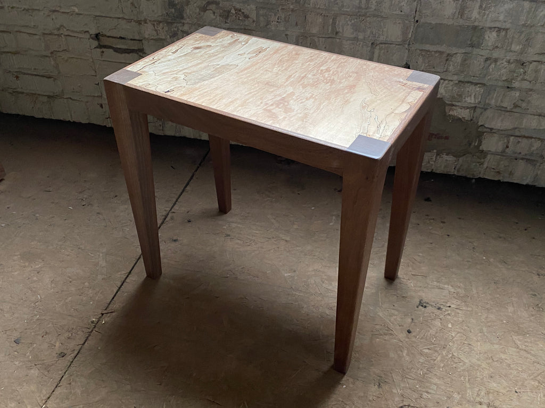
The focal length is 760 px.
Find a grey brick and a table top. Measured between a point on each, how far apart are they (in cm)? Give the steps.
Grey brick: pixel (448, 35), depth ≈ 215.9 cm
Table top: pixel (285, 87), depth ≈ 173.1 cm
Difference across the image ≈ 51.7 cm
Depth difference = 215.9 − 173.1 = 42.8 cm
Total distance = √(difference across the image² + depth difference²) = √(51.7² + 42.8²) = 67.1 cm
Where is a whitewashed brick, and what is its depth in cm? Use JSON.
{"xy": [509, 168], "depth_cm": 237.5}
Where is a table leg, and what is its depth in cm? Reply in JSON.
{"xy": [355, 247], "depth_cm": 161.0}
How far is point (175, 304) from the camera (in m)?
1.987
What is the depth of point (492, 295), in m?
2.026
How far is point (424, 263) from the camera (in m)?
2.131
